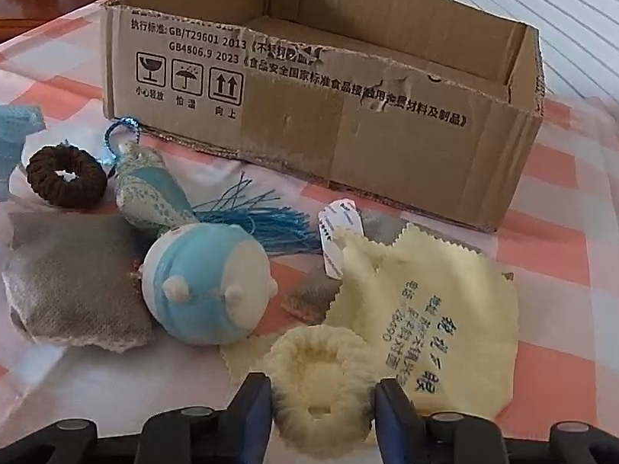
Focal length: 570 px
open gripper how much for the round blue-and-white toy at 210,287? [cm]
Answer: 4.8
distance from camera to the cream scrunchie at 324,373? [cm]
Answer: 13.5
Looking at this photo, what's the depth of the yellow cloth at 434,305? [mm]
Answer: 242
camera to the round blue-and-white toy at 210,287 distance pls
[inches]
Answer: 7.6
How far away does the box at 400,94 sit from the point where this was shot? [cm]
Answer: 27.5
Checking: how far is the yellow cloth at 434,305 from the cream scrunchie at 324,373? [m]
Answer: 0.117
